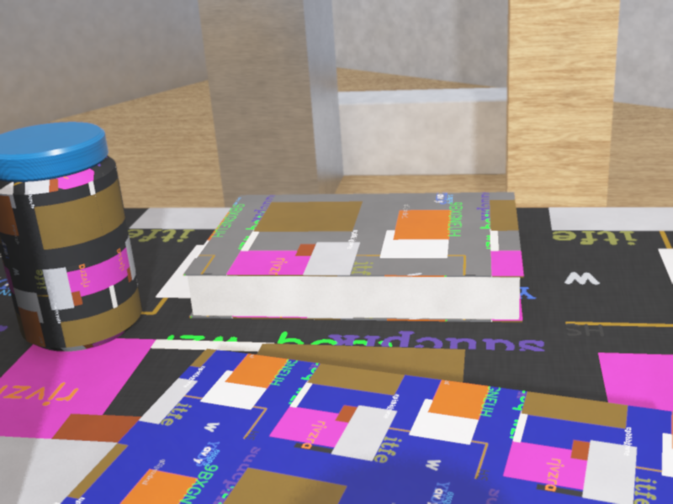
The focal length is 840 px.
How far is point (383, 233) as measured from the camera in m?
0.527

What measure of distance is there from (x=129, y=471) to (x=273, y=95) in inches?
75.48

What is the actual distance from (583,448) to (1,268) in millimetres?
432

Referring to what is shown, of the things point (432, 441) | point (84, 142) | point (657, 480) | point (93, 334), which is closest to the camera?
point (657, 480)

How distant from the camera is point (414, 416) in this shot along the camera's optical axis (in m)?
0.342

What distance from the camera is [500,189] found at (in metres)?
2.433

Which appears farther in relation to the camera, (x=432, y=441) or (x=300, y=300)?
(x=300, y=300)

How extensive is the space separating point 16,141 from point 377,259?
0.686 ft

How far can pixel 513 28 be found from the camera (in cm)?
144.2

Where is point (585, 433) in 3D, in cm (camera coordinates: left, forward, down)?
(-9.6, 32.4, 7.0)

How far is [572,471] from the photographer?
0.999 ft

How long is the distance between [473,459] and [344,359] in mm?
142

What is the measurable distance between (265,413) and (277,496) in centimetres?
5.3

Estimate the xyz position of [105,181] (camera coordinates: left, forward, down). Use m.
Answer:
(0.124, 0.452, -0.038)

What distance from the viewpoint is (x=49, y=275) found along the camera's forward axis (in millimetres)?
449

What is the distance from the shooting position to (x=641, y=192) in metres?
2.332

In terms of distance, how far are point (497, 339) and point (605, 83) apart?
112.0 centimetres

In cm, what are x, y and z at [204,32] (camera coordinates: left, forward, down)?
(33.7, 213.7, -55.9)

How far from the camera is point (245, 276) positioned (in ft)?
1.597

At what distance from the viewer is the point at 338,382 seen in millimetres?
369

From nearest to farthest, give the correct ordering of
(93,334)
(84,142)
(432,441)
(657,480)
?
1. (657,480)
2. (432,441)
3. (84,142)
4. (93,334)

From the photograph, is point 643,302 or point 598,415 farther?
point 643,302
